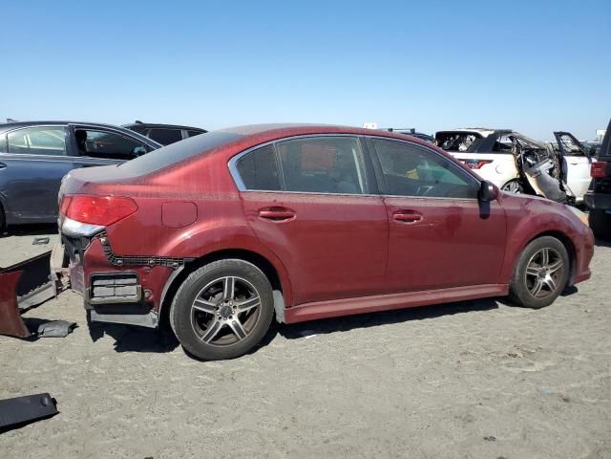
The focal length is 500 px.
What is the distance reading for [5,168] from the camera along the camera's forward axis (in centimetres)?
673

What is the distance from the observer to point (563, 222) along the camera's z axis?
4.56 metres

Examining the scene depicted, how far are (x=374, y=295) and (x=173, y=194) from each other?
1.71 m

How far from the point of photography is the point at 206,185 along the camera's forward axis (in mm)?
3334

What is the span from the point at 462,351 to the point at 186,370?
2009mm

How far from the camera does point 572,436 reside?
8.80ft

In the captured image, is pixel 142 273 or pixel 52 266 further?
pixel 52 266

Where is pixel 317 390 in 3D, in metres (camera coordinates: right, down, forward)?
(0.07, 1.01, 3.12)

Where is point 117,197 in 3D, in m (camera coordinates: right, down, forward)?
(-1.18, -0.20, 3.13)

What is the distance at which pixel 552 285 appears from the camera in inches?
182

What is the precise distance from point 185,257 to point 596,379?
284cm

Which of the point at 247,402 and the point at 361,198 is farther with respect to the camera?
the point at 361,198

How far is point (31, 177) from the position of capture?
22.2 ft

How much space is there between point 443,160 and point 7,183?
5.81 m

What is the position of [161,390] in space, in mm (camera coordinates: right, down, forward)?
(-890, 996, 3070)

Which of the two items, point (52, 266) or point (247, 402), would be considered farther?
point (52, 266)

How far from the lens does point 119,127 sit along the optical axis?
717 cm

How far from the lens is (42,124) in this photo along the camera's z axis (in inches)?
273

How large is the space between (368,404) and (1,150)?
20.5 feet

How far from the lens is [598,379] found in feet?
10.8

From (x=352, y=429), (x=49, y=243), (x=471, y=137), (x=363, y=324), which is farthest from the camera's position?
(x=471, y=137)

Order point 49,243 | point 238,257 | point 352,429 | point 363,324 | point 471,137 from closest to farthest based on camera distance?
point 352,429, point 238,257, point 363,324, point 49,243, point 471,137

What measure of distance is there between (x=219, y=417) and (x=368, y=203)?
184cm
